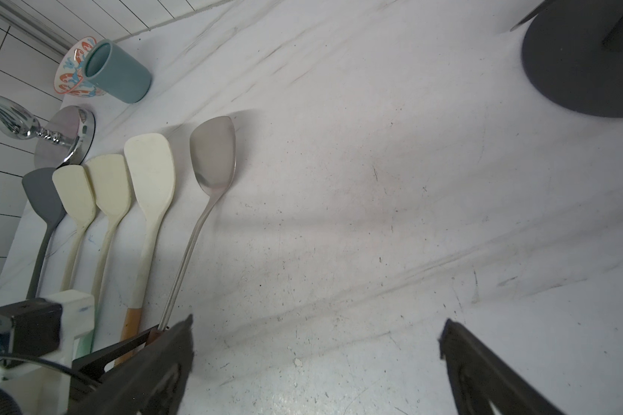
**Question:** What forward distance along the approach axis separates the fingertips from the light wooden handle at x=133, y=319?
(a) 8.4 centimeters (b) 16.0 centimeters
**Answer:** (b)

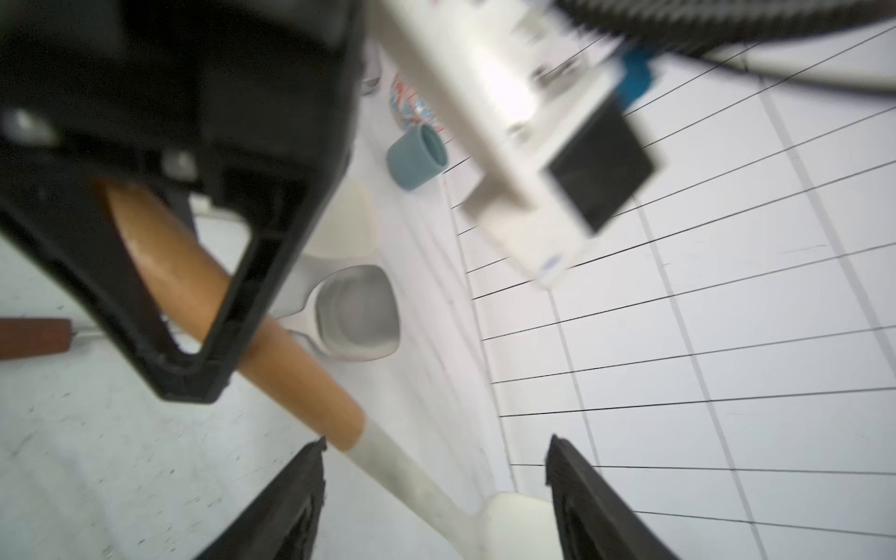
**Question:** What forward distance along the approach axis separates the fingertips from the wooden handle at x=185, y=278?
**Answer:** 0.9 centimeters.

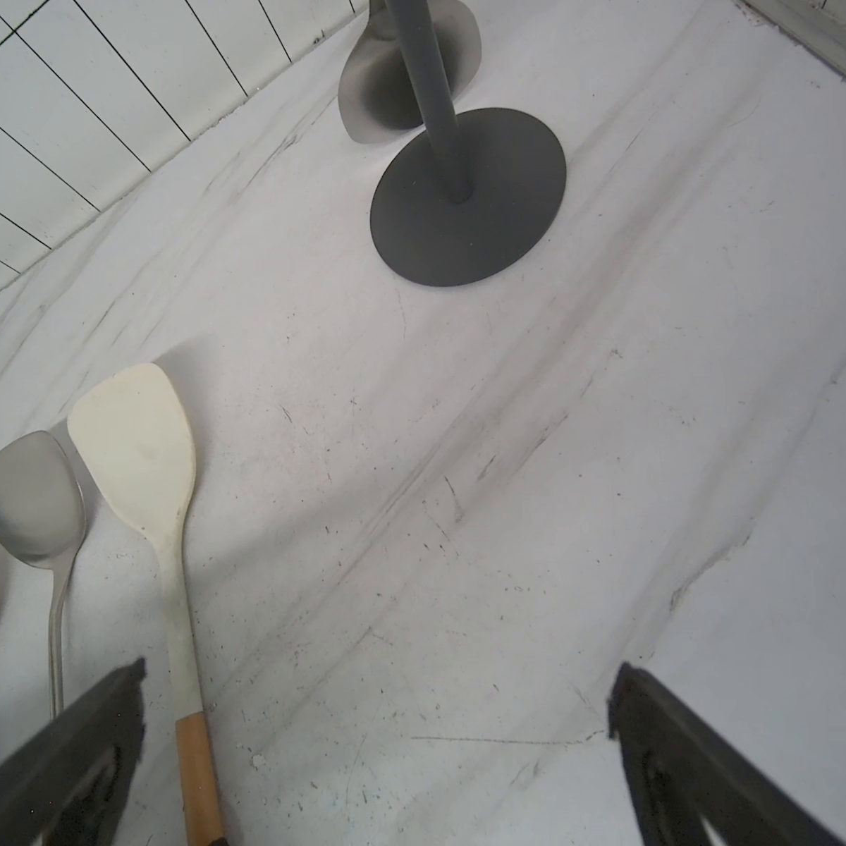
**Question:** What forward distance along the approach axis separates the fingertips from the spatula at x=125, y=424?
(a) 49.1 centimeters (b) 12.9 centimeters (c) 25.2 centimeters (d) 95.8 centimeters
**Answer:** (c)

